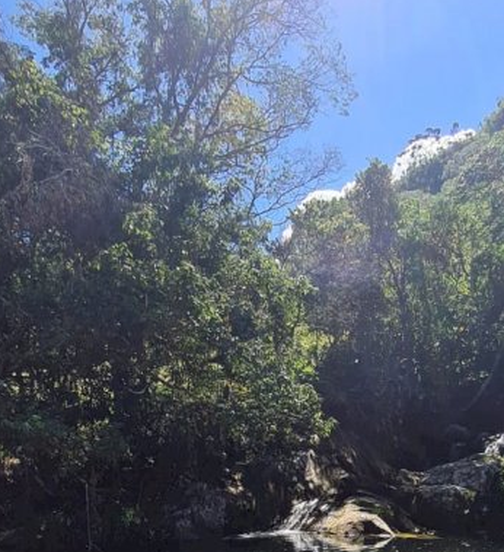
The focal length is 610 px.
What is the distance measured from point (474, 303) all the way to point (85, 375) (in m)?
25.5

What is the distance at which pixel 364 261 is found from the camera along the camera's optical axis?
32.6 meters

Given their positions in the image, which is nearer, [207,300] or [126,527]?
[207,300]

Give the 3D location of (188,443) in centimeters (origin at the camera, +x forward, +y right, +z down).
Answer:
(1955, -199, 544)

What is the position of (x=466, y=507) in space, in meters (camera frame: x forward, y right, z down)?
(19.03, 7.10, 7.65)

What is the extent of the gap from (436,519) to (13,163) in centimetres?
1644

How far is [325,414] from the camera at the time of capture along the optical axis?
28.8 meters

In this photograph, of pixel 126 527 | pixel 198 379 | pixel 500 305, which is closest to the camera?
pixel 198 379

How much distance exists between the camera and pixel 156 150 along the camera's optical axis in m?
15.5

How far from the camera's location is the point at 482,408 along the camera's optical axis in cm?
3307

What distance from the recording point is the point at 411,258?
33199 millimetres

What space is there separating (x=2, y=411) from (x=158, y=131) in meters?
7.57

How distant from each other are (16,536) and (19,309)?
789cm

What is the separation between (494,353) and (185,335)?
25116mm

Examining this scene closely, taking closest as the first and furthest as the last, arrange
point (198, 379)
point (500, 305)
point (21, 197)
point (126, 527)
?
point (21, 197) → point (198, 379) → point (126, 527) → point (500, 305)

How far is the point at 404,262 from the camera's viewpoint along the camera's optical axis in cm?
3318

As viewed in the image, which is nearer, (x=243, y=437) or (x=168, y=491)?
(x=243, y=437)

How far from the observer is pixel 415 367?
31546mm

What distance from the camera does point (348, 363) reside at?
3060 centimetres

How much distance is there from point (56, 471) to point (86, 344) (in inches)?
244

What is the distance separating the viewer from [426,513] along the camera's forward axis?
20005 millimetres

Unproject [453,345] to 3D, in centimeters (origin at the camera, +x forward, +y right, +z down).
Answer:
(3341, 1142, 398)

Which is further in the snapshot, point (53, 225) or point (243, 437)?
point (243, 437)
